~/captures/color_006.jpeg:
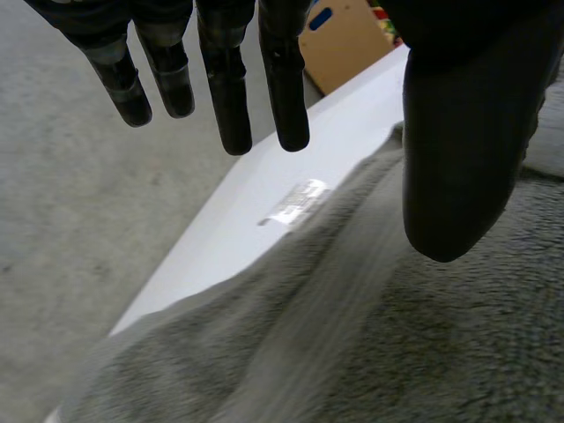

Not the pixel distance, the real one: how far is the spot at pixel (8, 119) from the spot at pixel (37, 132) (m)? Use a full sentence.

Going straight from the spot at pixel (8, 119) to the spot at pixel (37, 132) covers 0.039 m.

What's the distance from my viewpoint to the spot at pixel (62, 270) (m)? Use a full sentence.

In this image, the depth of the spot at pixel (62, 270) is roughly 0.517 m.

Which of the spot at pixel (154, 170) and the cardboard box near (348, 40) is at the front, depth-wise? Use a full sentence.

Depth-wise, of the spot at pixel (154, 170) and the cardboard box near (348, 40), the nearer is the spot at pixel (154, 170).

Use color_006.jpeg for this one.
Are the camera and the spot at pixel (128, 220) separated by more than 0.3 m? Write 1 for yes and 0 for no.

1

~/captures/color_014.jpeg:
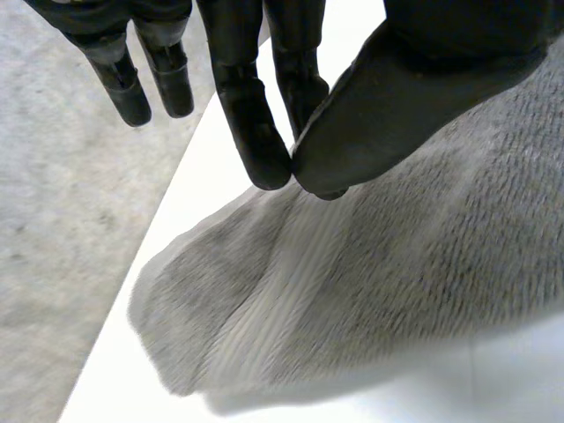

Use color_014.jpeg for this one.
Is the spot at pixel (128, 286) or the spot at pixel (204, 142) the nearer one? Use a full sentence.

Between the spot at pixel (204, 142) and the spot at pixel (128, 286), the nearer to the camera turns out to be the spot at pixel (128, 286).

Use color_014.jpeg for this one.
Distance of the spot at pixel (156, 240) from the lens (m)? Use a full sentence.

The spot at pixel (156, 240) lies at roughly 0.575 m from the camera.

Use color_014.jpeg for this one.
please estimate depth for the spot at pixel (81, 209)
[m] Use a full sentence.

The range from the camera to the spot at pixel (81, 209) is 0.570 m.

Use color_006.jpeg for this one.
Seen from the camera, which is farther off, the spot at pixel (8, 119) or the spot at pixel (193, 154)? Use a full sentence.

Given the spot at pixel (8, 119) and the spot at pixel (193, 154), the farther one from the lens is the spot at pixel (193, 154).

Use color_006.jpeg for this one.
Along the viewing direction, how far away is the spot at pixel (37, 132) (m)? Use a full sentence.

The camera sees the spot at pixel (37, 132) at a depth of 0.557 m.

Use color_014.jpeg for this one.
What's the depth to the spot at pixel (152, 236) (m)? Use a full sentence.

The camera sees the spot at pixel (152, 236) at a depth of 0.601 m.

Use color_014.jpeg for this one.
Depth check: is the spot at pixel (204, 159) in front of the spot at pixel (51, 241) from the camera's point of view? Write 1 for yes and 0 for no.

0

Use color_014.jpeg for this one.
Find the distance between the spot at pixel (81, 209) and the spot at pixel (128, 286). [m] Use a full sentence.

The 3D distance between the spot at pixel (81, 209) and the spot at pixel (128, 286) comes to 0.153 m.

